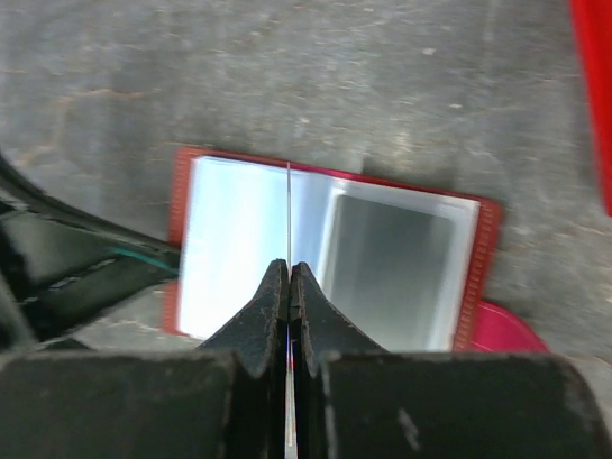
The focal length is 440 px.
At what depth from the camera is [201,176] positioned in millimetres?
222

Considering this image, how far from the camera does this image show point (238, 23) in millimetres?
225

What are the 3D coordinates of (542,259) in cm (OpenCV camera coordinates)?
(9.3, 1.2, 17.4)

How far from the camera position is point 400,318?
0.651 ft

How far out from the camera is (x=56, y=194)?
1.024 ft

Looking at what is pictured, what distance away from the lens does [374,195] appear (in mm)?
199

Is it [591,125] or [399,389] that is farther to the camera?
[591,125]

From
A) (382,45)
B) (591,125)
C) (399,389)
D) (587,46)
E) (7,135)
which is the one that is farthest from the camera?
(7,135)

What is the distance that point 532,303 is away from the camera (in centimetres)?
17.8

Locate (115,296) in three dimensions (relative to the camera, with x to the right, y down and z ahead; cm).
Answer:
(-9.7, 3.4, 22.1)

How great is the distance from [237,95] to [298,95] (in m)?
0.04

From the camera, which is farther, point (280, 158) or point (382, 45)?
point (280, 158)

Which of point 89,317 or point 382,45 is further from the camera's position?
point 89,317

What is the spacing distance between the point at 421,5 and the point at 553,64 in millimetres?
58

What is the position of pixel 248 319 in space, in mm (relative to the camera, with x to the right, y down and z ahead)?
(-13, 20, 97)

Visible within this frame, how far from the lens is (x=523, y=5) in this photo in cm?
16.6

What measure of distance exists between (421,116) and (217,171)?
0.10 m

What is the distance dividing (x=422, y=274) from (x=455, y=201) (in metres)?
0.04

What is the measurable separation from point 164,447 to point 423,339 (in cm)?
17.7

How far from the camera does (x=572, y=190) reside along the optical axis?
0.546 ft

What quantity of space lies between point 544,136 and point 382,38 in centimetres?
7.9

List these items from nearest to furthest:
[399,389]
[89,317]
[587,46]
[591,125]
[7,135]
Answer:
[399,389] < [587,46] < [591,125] < [89,317] < [7,135]

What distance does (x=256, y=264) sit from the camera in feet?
0.73
